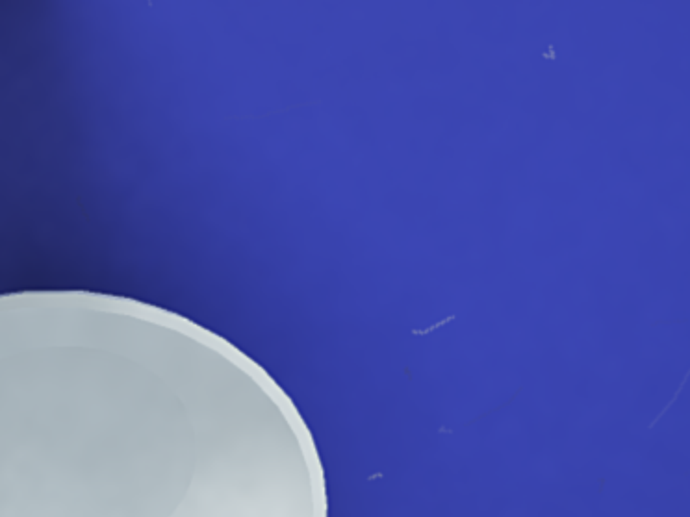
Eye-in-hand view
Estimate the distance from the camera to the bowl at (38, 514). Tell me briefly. Estimated at 26.2 centimeters.
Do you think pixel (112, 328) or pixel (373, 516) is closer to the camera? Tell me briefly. That's pixel (112, 328).
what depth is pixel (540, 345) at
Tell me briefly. I'd say 27.5 centimeters.
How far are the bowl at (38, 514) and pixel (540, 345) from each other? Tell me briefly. approx 14.0 centimeters
